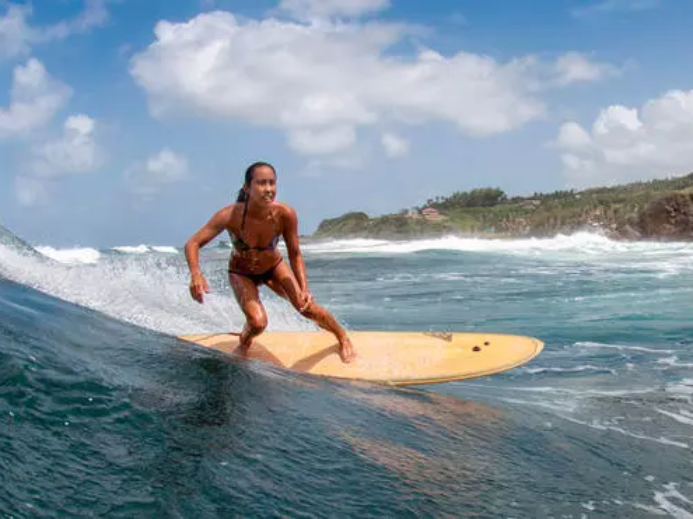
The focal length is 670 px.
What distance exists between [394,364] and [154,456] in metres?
3.87

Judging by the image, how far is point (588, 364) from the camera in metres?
8.61

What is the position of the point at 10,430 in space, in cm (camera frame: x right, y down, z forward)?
(-136, 69, 277)

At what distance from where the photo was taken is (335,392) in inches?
193

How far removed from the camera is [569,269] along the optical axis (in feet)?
93.0

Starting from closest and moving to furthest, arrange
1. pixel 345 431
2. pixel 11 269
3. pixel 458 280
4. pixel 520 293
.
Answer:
pixel 345 431, pixel 11 269, pixel 520 293, pixel 458 280

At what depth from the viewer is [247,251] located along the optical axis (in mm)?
6227

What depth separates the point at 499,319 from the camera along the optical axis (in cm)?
1319

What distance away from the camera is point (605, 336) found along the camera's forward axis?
35.1ft

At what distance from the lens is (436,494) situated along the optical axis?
121 inches

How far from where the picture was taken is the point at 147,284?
429 inches

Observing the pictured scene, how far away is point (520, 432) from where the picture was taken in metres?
4.82

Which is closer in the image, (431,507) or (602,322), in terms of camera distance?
(431,507)

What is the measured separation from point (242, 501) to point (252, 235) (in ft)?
12.2

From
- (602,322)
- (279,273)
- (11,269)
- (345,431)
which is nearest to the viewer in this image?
(345,431)

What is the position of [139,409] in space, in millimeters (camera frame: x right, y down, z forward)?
(-1037, 751, 3389)

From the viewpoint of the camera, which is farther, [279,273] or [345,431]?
[279,273]

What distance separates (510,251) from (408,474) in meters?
51.9

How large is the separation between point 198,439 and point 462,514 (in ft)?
4.11

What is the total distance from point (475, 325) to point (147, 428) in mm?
9960

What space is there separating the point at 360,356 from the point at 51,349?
3226mm

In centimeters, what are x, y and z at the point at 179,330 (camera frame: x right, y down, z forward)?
(-202, 87, 819)
